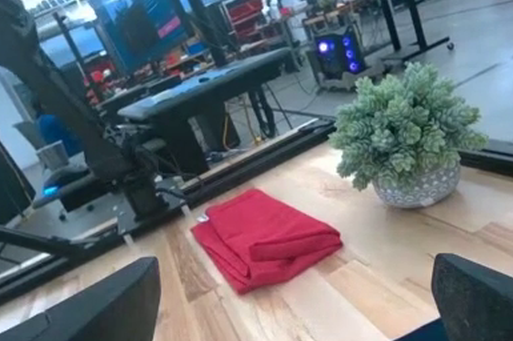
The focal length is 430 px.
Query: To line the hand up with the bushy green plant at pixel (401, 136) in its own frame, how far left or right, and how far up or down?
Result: Right by 12.5 centimeters; down by 3.3 centimeters.
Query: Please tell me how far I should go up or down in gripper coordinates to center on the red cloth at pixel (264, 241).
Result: Down by 15.4 centimeters.
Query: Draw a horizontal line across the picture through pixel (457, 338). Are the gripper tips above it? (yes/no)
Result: Yes.
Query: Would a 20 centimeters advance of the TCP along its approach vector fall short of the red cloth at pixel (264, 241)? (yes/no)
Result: Yes.
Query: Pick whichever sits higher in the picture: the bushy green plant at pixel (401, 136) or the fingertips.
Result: The bushy green plant at pixel (401, 136).
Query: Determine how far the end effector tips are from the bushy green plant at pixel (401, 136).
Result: About 32.6 centimeters.
